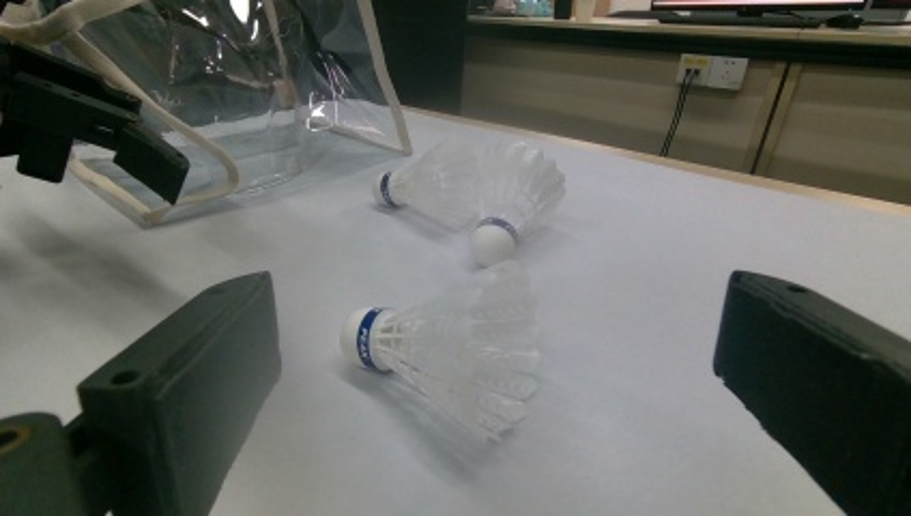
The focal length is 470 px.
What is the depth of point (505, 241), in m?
0.27
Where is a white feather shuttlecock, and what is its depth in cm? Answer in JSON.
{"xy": [430, 188], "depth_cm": 30.9}
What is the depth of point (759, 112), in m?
1.28
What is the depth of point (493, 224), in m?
0.27
